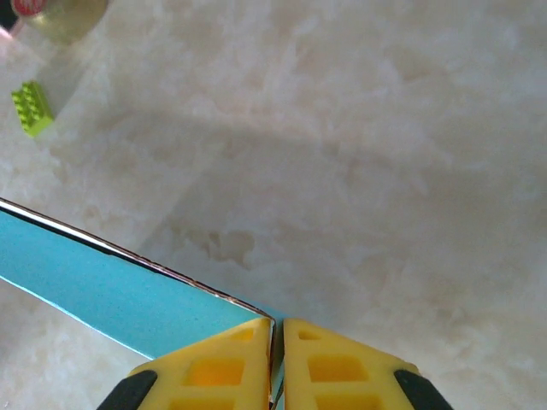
The blue box is how far from the camera?
Options: 0.048m | 0.076m | 0.120m | 0.030m
0.120m
I'd like to know the width of the green brick.
Options: 0.016m | 0.034m
0.034m
Distance from the blue box @ (102,291) to the green brick @ (33,108)?
Options: 1.186m | 2.215m | 0.340m | 0.635m
0.340m
